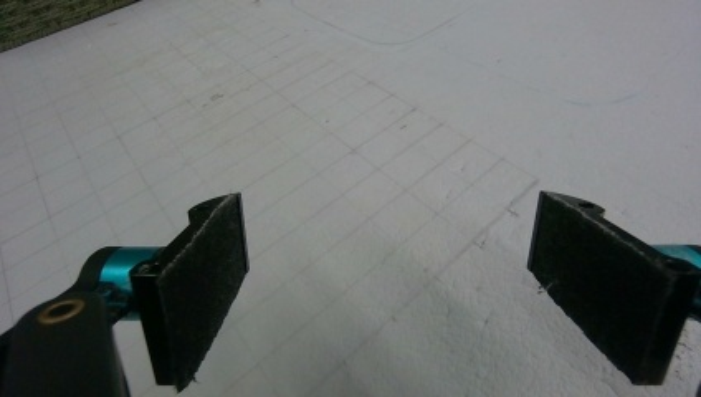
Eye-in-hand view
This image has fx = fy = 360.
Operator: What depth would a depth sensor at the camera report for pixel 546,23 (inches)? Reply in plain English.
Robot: It's 10.0in away.
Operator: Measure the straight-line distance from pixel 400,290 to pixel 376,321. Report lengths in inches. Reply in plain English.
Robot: It comes to 0.6in.
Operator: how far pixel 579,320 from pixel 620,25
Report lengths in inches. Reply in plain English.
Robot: It's about 9.9in.
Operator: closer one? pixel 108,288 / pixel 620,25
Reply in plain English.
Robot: That would be pixel 108,288.
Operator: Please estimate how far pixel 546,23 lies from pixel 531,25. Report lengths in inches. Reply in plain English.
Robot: ~0.4in
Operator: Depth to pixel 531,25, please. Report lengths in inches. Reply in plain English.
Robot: Somewhere near 10.0in.
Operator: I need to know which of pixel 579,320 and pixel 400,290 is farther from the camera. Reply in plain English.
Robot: Pixel 400,290 is the farther one.
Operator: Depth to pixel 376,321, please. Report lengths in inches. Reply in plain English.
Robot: Around 5.3in.
